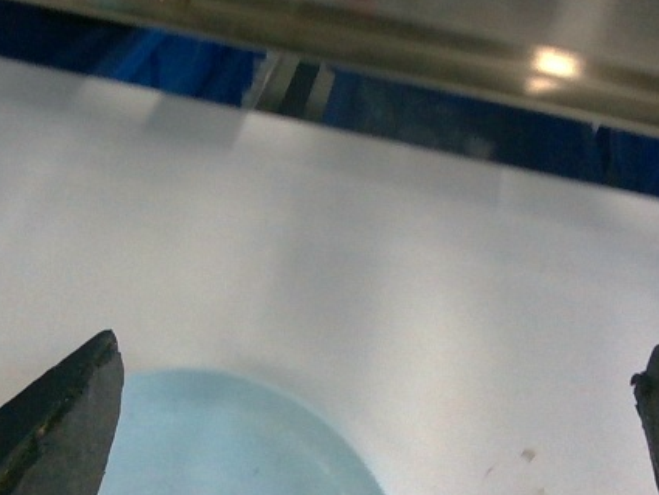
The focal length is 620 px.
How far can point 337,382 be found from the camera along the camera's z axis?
28.8 centimetres

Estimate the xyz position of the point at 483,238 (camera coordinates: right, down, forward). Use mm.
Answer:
(86, -5, 347)

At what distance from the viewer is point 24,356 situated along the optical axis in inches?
11.03

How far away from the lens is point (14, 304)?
0.963 ft

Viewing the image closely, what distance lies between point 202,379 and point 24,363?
83mm

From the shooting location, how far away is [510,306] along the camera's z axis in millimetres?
325

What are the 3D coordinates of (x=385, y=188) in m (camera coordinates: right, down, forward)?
(0.033, -0.034, 0.359)

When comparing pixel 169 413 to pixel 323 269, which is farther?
pixel 323 269

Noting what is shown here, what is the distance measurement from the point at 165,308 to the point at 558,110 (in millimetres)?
211

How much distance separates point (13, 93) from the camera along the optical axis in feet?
1.207

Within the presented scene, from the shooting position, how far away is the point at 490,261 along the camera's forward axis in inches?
13.35

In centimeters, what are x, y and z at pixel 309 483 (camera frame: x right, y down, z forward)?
(-0.8, 9.7, 26.0)

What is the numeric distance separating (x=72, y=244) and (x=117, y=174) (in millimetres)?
49

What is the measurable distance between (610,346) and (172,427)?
8.51 inches

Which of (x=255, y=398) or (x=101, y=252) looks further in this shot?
(x=101, y=252)

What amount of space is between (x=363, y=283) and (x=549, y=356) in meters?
0.099

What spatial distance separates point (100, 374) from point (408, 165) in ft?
0.984

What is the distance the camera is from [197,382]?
26.6cm

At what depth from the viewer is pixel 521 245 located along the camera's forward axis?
0.347 meters

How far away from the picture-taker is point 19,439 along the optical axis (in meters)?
0.075
